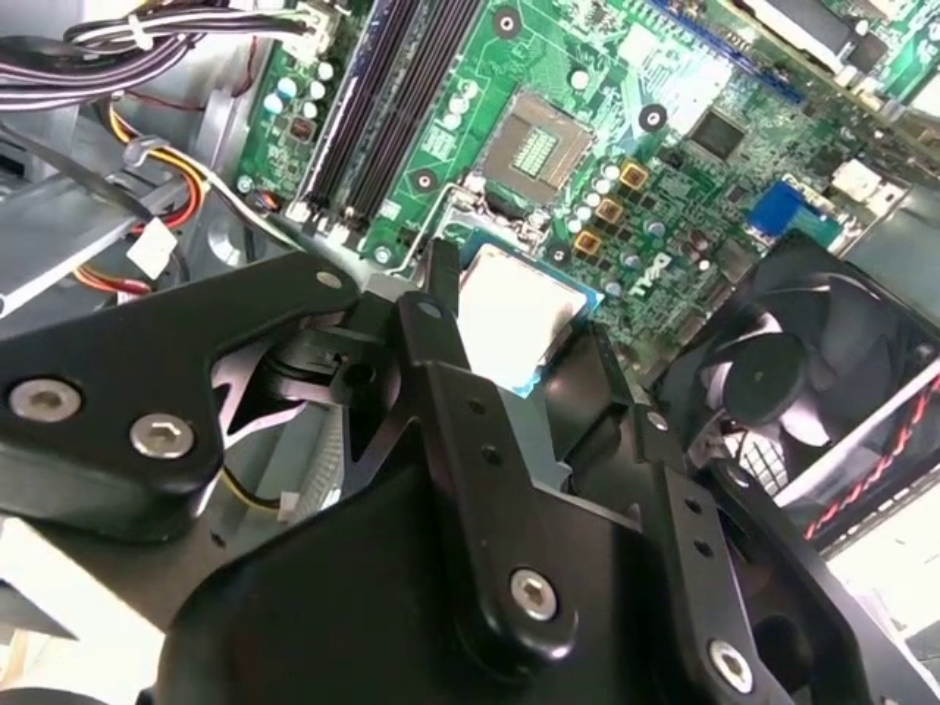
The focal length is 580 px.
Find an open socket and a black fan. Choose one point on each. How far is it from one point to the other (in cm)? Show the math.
Open socket: pixel (539, 147), depth ≈ 26.2 cm
Black fan: pixel (779, 382), depth ≈ 20.0 cm
Gap across the image ≈ 12.7 cm
Depth gap = 26.2 − 20.0 = 6.2 cm
Distance = √(gap across the image² + depth gap²) = √(12.7² + 6.2²) = 14.1 cm
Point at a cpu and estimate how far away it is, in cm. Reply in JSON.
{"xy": [514, 309], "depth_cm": 14.8}
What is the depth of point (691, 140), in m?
0.258
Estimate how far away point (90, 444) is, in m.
0.060
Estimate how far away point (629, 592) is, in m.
0.079
